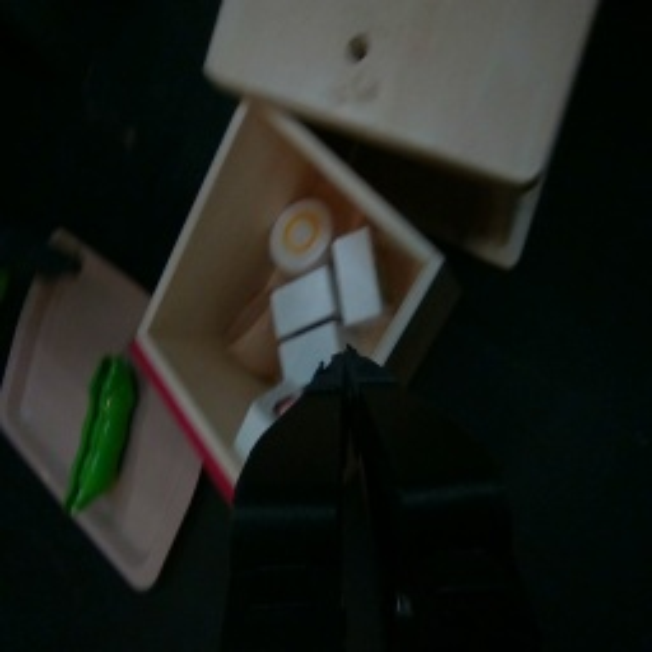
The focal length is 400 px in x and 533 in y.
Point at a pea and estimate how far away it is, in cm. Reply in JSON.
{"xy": [108, 429], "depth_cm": 29.9}
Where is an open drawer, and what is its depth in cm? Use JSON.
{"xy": [210, 276], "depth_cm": 23.1}
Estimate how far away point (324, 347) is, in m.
0.221
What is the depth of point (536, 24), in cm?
14.0
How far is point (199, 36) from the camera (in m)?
0.338
